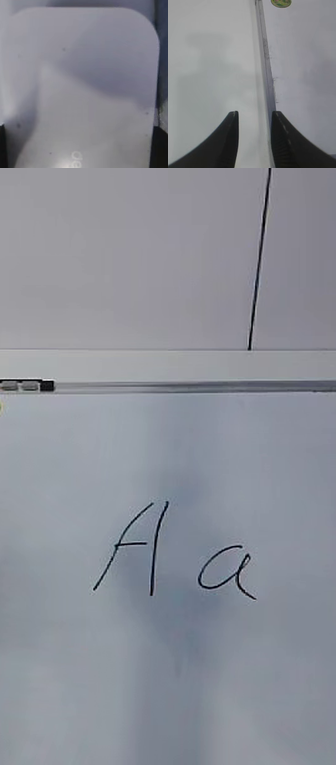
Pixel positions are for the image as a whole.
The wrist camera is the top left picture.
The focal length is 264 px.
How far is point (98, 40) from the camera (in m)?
0.098
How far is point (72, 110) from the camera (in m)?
0.105
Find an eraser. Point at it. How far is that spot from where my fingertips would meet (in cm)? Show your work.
Where the fingertips would meet: at (77, 142), depth ≈ 12.1 cm
Eraser: at (81, 107), depth ≈ 10.4 cm
Forward = object depth - fingertip depth = 10.4 - 12.1 = -1.7 cm
Right of the fingertips ≈ 0.2 cm
Down from the fingertips ≈ -1.7 cm
Total distance = √(forward² + right² + down²) = √((-1.7)² + 0.2² + (-1.7)²) = 2.4 cm
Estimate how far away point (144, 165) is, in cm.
11.1
